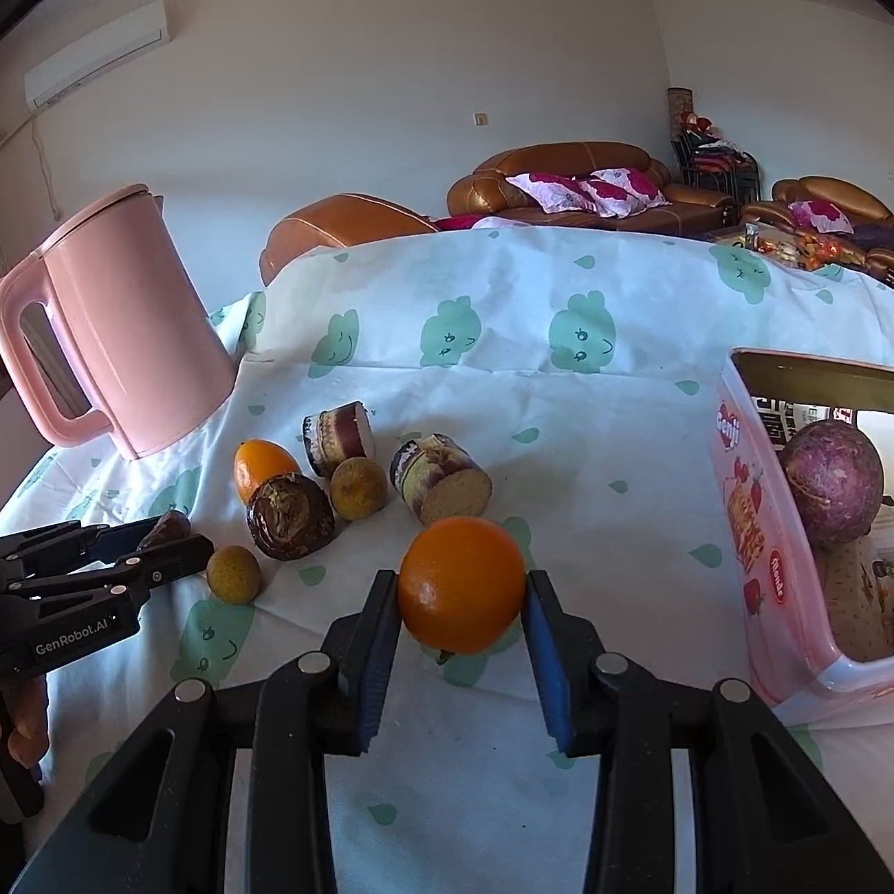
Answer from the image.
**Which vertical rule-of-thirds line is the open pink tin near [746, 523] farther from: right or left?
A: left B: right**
A

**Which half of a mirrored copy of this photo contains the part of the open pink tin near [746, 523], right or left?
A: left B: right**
A

